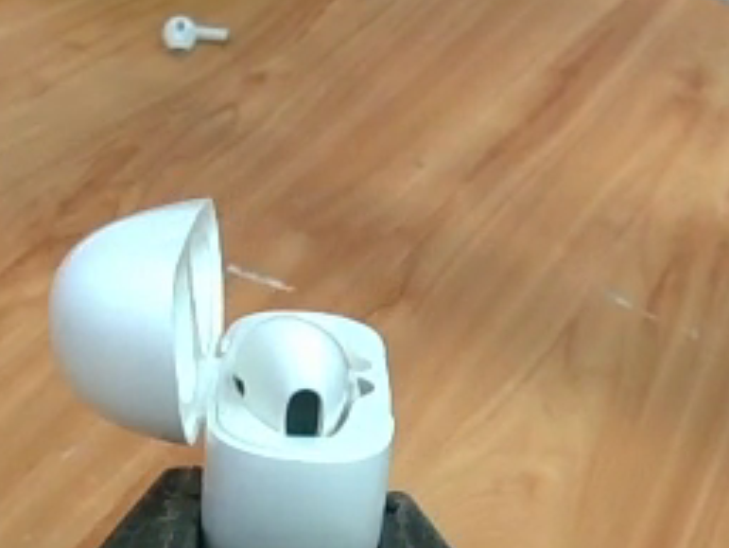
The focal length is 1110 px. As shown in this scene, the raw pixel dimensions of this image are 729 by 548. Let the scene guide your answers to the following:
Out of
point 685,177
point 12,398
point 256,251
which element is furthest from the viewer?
point 685,177

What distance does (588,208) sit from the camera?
49.0 centimetres

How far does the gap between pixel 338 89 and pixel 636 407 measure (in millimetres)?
208

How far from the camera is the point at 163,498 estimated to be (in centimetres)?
13.0

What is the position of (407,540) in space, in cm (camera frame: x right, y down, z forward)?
(0.4, 2.8, 11.6)

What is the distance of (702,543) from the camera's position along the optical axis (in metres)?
0.365

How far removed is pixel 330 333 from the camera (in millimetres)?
127

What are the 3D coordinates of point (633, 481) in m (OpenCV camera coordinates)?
(0.092, 0.071, 0.380)

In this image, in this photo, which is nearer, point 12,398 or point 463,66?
point 12,398

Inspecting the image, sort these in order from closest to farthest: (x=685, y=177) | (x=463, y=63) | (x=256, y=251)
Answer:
1. (x=256, y=251)
2. (x=685, y=177)
3. (x=463, y=63)

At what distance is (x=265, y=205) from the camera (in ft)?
1.472

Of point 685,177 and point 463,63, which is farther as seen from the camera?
point 463,63

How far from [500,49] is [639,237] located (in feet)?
0.472

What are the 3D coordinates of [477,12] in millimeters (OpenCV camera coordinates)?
(59, -136, 601)

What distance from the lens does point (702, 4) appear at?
2.164 feet

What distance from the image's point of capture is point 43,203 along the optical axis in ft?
1.391

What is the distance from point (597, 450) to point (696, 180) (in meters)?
0.186

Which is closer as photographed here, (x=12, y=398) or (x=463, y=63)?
(x=12, y=398)

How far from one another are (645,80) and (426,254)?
0.199 m

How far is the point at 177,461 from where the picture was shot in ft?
1.141

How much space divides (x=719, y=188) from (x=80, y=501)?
331mm

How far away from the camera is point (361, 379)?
4.87 inches

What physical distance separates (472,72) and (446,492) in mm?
260
